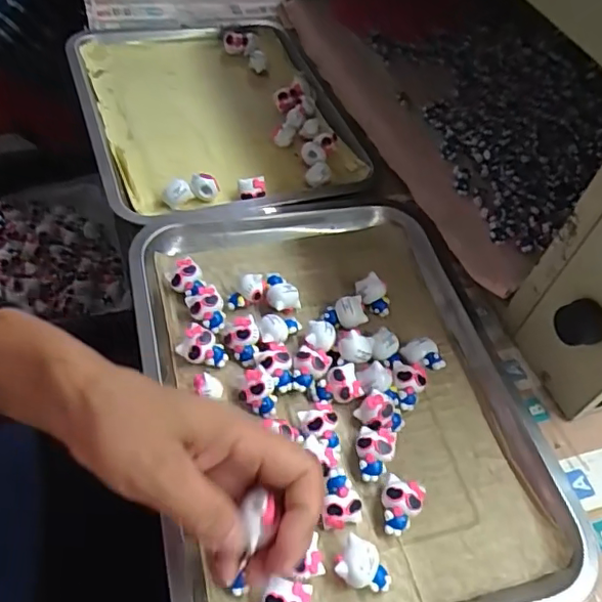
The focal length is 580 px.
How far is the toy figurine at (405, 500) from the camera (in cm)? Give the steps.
Edges: (393, 473), (393, 535)
Actual size ≈ 3.9 cm
Size in the image = 535 - 473 = 62 px
Distance from the camera = focal length · actual size / size in the image = 580 · 3.9 / 62 = 36.5 cm
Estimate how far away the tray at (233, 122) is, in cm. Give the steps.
Edges: (91, 145), (363, 147)
Actual size ≈ 29.9 cm
Size in the image = √((363 - 91)² + (147 - 145)²) = 272 px
Distance from the camera = focal length · actual size / size in the image = 580 · 29.9 / 272 = 63.8 cm
